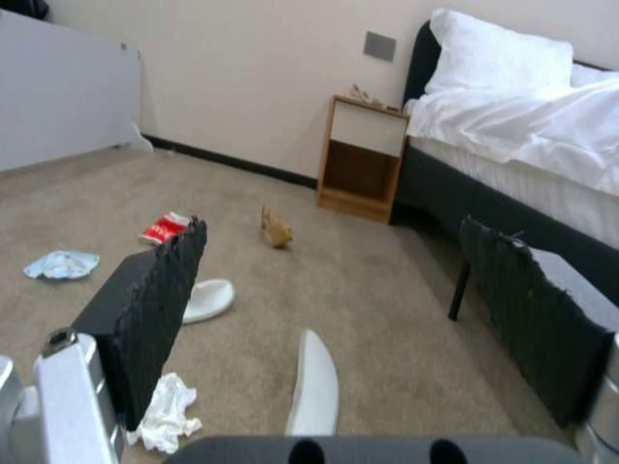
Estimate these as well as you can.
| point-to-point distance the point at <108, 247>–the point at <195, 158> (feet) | 4 |
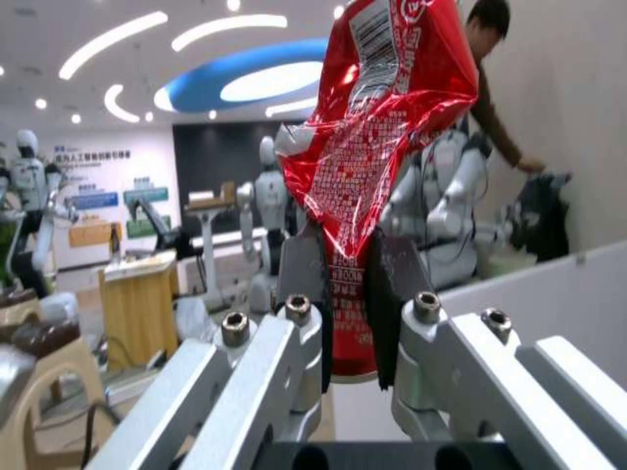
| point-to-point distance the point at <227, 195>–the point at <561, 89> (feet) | 8 |
